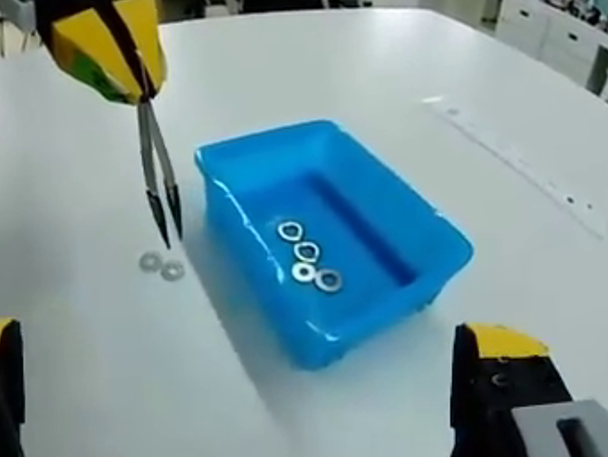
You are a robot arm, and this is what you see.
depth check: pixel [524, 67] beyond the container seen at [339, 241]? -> Yes
